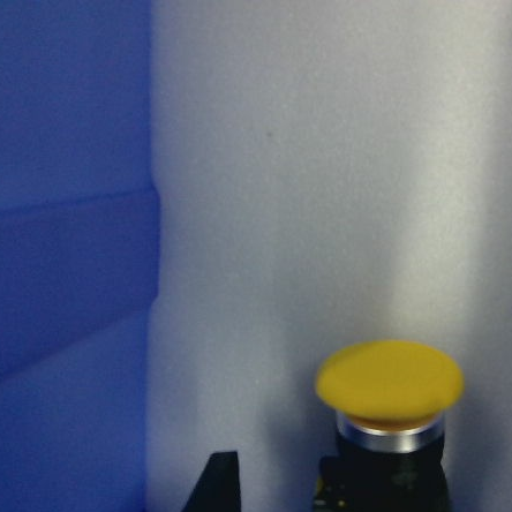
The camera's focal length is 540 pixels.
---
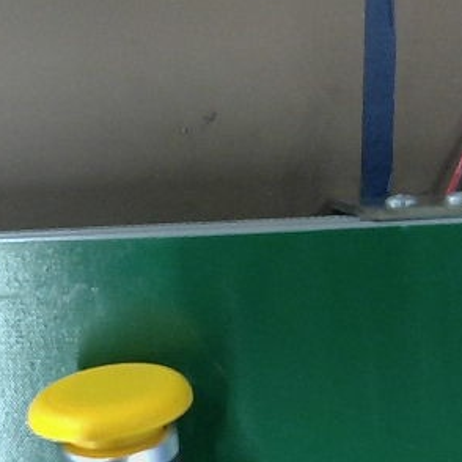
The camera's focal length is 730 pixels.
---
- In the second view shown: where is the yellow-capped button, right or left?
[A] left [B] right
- A
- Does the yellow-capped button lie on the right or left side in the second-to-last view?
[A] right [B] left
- A
